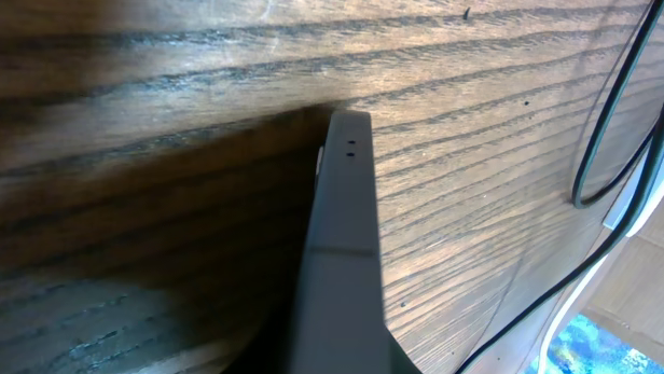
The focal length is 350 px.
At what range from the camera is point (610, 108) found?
0.173 meters

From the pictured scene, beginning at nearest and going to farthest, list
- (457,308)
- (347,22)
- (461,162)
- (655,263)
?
(347,22) → (461,162) → (457,308) → (655,263)

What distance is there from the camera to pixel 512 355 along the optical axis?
0.425m

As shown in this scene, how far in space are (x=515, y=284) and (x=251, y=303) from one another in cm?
23.1

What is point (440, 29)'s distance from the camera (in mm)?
84

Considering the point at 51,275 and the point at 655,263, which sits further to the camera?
the point at 655,263

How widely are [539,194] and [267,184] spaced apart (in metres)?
0.173

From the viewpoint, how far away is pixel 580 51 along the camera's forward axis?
13.8 cm

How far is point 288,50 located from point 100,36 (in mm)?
29

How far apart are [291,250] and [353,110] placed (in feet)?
0.122

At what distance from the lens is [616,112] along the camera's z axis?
0.211m

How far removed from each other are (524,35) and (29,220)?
129 millimetres

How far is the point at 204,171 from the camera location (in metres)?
0.063

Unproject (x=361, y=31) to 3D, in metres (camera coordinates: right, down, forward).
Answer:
(0.006, -0.031, 0.070)

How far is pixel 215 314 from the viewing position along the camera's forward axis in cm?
8.1

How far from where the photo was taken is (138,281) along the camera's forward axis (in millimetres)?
65

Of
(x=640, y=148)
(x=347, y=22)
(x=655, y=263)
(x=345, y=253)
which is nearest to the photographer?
(x=345, y=253)

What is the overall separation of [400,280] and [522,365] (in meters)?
0.541

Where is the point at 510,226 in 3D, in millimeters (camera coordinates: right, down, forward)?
(95, 21, 186)

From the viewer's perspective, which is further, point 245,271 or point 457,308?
point 457,308

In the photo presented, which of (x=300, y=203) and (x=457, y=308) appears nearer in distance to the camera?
(x=300, y=203)

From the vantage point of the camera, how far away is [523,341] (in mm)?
429

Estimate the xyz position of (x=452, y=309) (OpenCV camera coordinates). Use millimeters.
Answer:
(65, 67, 190)
